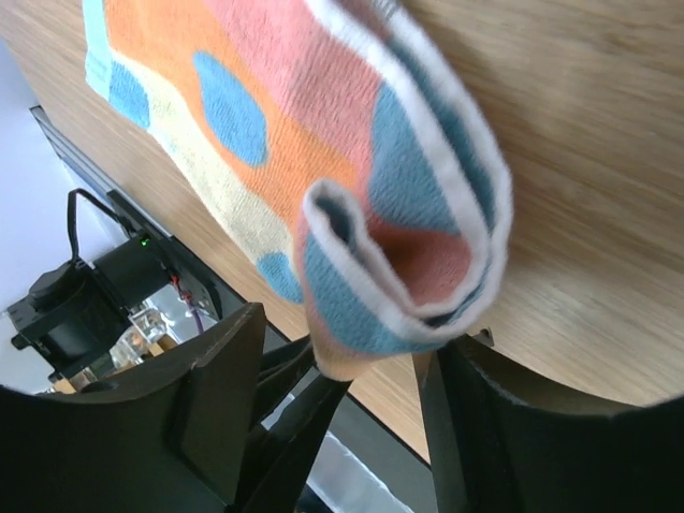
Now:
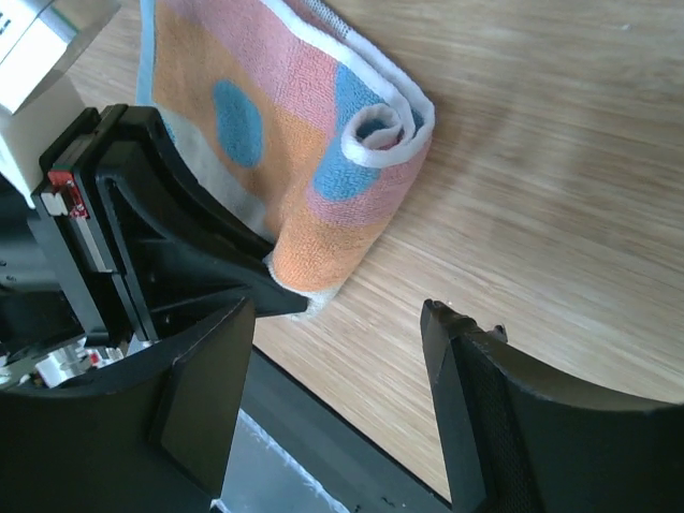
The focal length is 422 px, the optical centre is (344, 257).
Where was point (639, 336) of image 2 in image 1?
out of view
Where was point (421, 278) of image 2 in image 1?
hidden
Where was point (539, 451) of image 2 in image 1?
on the gripper
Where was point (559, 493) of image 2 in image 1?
on the gripper
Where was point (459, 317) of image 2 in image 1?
on the gripper
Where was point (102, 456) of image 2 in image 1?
on the gripper
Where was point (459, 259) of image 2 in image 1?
hidden
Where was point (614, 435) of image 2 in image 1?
on the gripper
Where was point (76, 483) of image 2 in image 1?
on the gripper
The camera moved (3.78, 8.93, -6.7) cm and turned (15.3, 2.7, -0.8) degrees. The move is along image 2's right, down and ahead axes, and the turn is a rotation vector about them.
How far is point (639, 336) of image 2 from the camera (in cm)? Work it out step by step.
Same point in image 1: out of view, so can't triangulate
Depth by eye ≈ 14.5 cm
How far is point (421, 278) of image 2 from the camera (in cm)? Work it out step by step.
Same point in image 1: hidden, so can't triangulate
Depth by eye ≈ 20.2 cm
